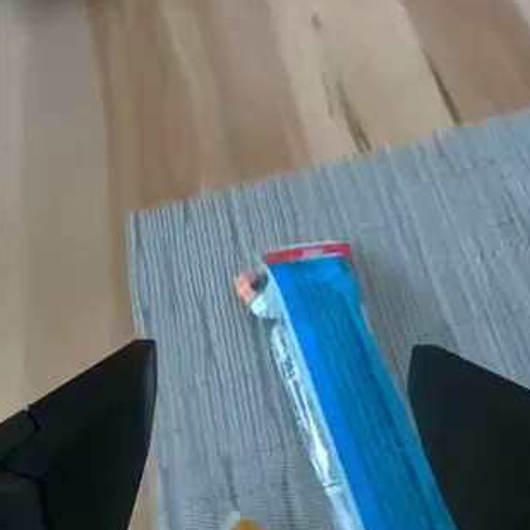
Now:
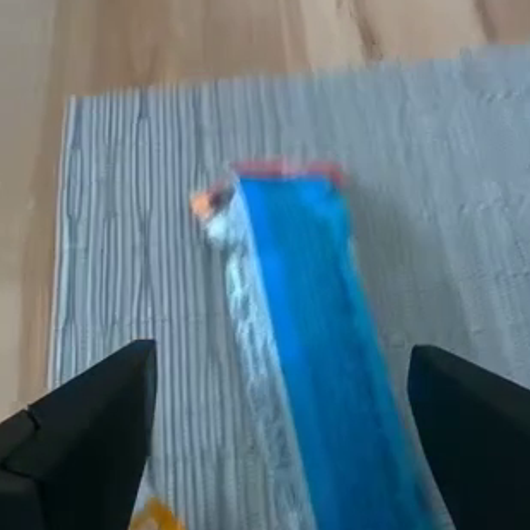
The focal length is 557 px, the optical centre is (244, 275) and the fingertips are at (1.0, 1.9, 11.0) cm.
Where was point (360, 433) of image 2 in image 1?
[388, 455]
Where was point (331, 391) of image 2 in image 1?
[361, 424]
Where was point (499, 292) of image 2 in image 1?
[488, 329]
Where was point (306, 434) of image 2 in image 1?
[347, 458]
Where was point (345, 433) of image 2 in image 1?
[377, 456]
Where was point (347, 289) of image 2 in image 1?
[363, 344]
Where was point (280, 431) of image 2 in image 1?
[327, 457]
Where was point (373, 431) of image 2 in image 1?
[397, 451]
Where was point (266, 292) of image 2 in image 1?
[305, 354]
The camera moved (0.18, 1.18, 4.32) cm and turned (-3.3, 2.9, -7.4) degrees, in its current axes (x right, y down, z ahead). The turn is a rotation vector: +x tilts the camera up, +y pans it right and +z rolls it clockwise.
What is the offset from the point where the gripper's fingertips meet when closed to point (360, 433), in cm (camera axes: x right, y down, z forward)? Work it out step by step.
Same point in image 1: (388, 455)
Lens distortion: small
Corrected for the turn = (388, 455) rotated by (3.3, -2.9, 7.4) degrees = (335, 433)
Parallax in x = 335 - 360 = -25 px
Pixels from centre = 335 - 244 = 91 px
Depth = (focal length * move right - pixels from centre * move ahead) / parallax = (557 * 0.18 - 91 * 4.32) / (-25) = (100.26 - 393.12) / (-25) = -292.86 / (-25) = 11.7 cm
Right of the camera = (x - centre x) * depth / focal length = (360 - 244) * 11.7 / 557 = 2.4 cm
Down from the camera = (y - centre y) * depth / focal length = (433 - 275) * 11.7 / 557 = 3.3 cm
Offset = (right, down, depth) - fingertips = (2.4, 3.3, 11.7) - (1.0, 1.9, 11.0) = (1.4, 1.4, 0.7) cm
Is that point where the fingertips would close? maybe
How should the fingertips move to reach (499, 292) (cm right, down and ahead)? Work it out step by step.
Same point in image 1: (488, 329)
Lens distortion: small
Corrected for the turn = (488, 329) rotated by (3.3, -2.9, 7.4) degrees = (447, 324)
Parallax in x = 447 - 499 = -52 px
Pixels from centre = 447 - 244 = 203 px
Depth = (focal length * move right - pixels from centre * move ahead) / parallax = (557 * 0.18 - 203 * 4.32) / (-52) = (100.26 - 876.96) / (-52) = -776.7 / (-52) = 14.9 cm
Right of the camera = (x - centre x) * depth / focal length = (499 - 244) * 14.9 / 557 = 6.8 cm
Down from the camera = (y - centre y) * depth / focal length = (292 - 275) * 14.9 / 557 = 0.5 cm
Offset = (right, down, depth) - fingertips = (6.8, 0.5, 14.9) - (1.0, 1.9, 11.0) = (5.8, -1.4, 3.9) cm
Is that point where the fingertips would close? no
